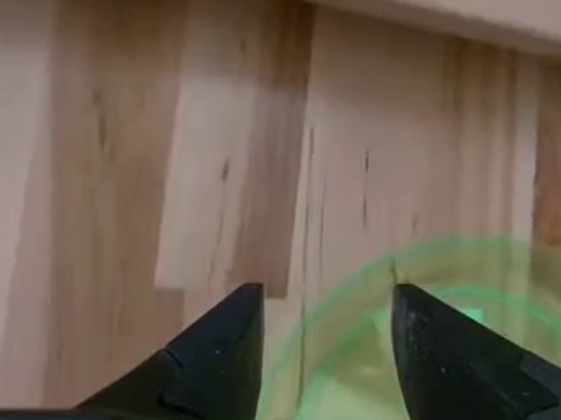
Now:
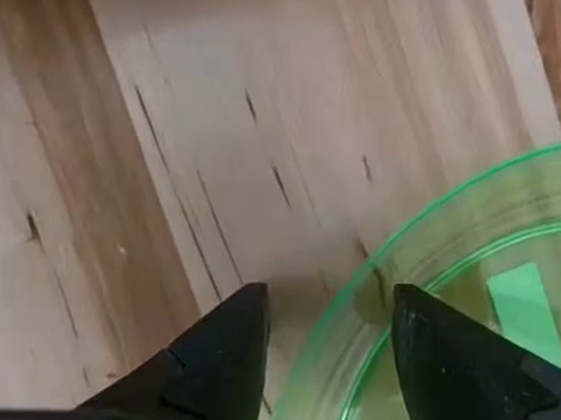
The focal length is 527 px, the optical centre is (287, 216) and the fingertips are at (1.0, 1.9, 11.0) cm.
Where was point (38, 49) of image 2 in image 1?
[273, 84]
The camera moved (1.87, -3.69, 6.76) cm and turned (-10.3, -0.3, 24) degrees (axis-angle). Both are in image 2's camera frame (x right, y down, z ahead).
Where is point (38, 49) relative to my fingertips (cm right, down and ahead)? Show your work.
Same point in image 1: (273, 84)
Lens distortion: small
With the camera's turn undone = (273, 84) rotated by (10.3, 0.3, -24) degrees = (199, -2)
Parallax in x = 199 - 38 = 161 px
Pixels from centre = 199 - 287 = -88 px
Depth = (focal length · move right - pixels from centre · move ahead) / parallax = (527 · 1.87 - (-88) · 6.76) / 161 = (985.49 - (-594.88)) / 161 = 1580.37 / 161 = 9.8 cm
Right of the camera = (x - centre x) · depth / focal length = (38 - 287) · 9.8 / 527 = -4.6 cm
Down from the camera = (y - centre y) · depth / focal length = (49 - 216) · 9.8 / 527 = -3.1 cm
Offset = (right, down, depth) - fingertips = (-4.6, -3.1, 9.8) - (1.0, 1.9, 11.0) = (-5.6, -5.0, -1.2) cm
Between the fingers? no
